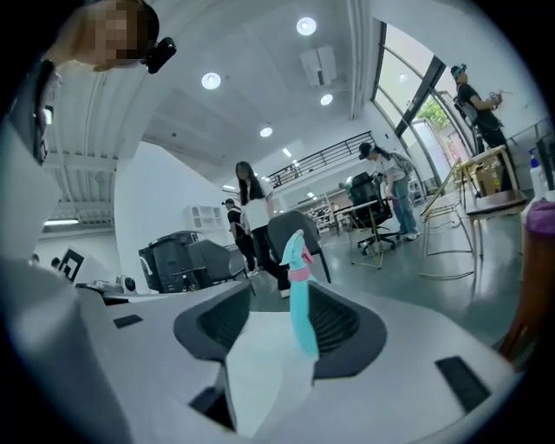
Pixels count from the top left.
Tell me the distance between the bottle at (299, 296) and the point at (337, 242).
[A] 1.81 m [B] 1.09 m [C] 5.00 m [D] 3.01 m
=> D
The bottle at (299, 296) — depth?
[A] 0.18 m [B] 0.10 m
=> A
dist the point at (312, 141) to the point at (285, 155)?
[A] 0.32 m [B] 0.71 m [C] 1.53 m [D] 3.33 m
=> C
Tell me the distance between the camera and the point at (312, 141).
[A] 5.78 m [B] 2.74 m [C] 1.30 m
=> A
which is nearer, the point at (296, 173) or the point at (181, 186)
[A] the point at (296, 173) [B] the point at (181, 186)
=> B
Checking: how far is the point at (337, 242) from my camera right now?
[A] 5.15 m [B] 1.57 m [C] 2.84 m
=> C
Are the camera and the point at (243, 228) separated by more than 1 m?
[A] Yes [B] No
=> A
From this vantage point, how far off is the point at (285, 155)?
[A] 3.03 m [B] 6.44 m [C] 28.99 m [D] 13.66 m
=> B
